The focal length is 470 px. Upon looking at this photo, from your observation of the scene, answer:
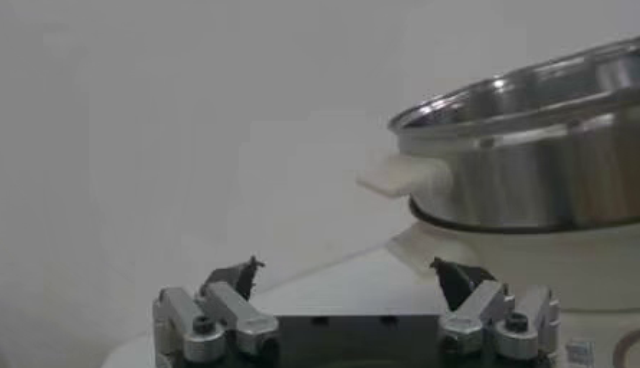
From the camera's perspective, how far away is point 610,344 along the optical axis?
0.274 m

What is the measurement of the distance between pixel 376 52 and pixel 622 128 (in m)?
0.498

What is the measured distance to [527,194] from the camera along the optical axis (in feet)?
0.874

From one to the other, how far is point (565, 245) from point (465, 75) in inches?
20.11

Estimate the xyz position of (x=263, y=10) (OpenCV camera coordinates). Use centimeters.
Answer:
(-8.0, -24.6, 66.1)

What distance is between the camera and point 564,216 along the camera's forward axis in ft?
0.847

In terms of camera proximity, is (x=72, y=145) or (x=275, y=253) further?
(x=275, y=253)

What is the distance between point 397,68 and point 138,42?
37.4cm

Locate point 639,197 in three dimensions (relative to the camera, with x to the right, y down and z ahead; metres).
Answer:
(0.163, 0.007, 0.239)

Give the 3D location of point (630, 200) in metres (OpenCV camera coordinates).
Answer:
(0.159, 0.008, 0.241)

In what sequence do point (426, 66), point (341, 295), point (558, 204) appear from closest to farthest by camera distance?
point (558, 204), point (341, 295), point (426, 66)

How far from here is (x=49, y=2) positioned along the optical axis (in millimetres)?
614

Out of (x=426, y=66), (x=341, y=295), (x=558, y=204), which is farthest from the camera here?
(x=426, y=66)

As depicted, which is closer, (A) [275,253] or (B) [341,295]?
(B) [341,295]

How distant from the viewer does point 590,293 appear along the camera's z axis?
0.269 m

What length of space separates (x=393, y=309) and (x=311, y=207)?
8.83 inches

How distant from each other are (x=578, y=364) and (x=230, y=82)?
544 mm

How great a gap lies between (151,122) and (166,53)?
9.9 centimetres

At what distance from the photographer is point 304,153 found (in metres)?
0.715

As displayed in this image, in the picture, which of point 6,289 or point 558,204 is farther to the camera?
point 6,289

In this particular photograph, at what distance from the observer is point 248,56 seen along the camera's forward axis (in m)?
0.672

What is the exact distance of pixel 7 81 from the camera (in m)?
0.627

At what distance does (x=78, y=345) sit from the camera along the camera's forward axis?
0.726m
